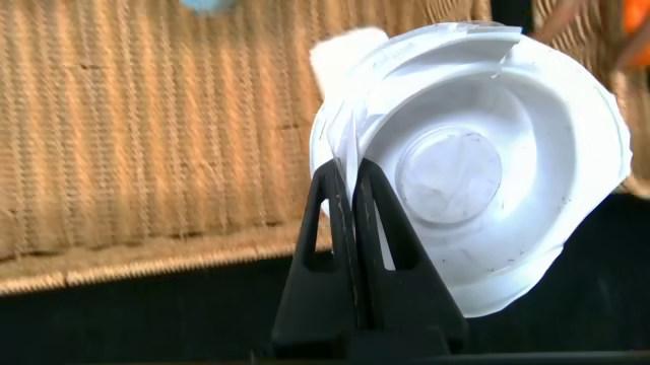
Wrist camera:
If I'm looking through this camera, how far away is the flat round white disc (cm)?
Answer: 13.6 centimeters
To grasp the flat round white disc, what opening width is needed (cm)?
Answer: 4.4 centimeters
